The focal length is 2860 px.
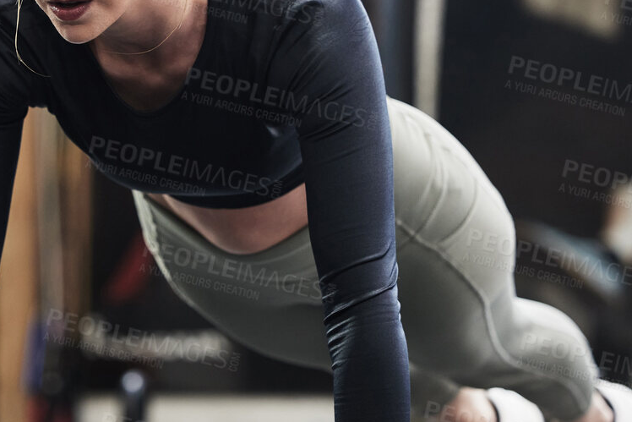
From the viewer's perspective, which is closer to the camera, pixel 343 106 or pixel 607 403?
pixel 343 106

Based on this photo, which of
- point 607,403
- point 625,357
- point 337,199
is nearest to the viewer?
point 337,199

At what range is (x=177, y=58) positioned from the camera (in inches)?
119

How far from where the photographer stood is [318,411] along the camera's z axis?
7.48m

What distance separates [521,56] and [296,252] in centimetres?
403

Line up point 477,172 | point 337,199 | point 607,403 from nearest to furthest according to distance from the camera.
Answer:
point 337,199 < point 477,172 < point 607,403

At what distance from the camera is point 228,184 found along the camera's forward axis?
10.7ft

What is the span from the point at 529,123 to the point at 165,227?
150 inches

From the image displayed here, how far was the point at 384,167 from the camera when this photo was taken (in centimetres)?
285

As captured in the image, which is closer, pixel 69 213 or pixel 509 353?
pixel 509 353

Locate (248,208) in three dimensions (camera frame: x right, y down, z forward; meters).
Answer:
(-0.08, 0.00, 3.39)

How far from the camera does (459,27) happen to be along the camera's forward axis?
7.45 meters

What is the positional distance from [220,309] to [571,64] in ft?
12.1

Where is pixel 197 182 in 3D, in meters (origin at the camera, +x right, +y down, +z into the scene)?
(-0.14, -0.03, 3.26)

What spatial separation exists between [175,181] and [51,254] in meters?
4.07

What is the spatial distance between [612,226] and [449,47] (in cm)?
63

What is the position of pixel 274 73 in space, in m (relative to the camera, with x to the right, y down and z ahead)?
(-0.04, -0.14, 2.89)

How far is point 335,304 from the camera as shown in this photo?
2837 mm

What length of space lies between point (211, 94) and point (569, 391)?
1.15 metres

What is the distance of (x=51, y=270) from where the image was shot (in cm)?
729

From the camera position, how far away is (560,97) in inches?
289

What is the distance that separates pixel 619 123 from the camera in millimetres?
7302

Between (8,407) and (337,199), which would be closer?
(337,199)
